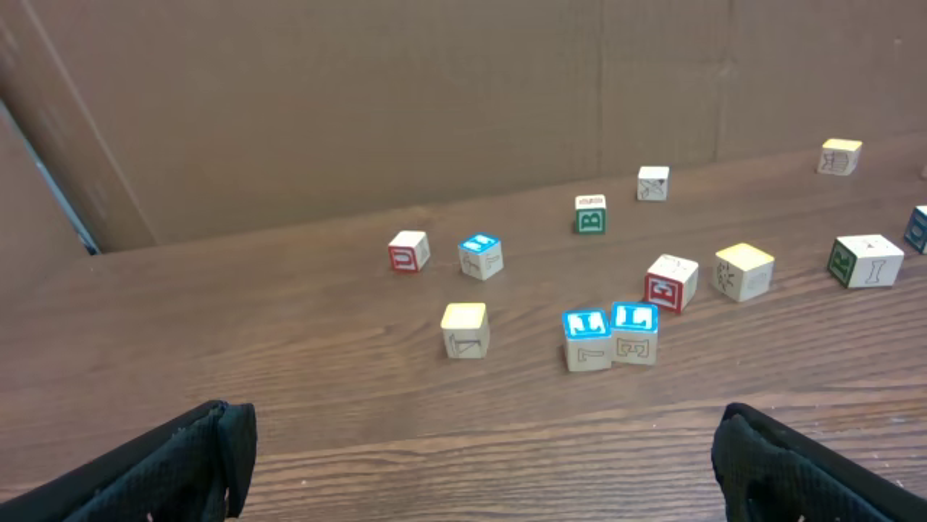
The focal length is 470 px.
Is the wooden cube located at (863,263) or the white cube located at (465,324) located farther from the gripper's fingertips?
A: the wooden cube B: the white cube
A
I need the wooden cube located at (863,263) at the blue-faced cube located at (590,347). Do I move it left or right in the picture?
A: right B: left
B
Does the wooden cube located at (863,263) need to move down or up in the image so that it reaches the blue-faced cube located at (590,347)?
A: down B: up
A
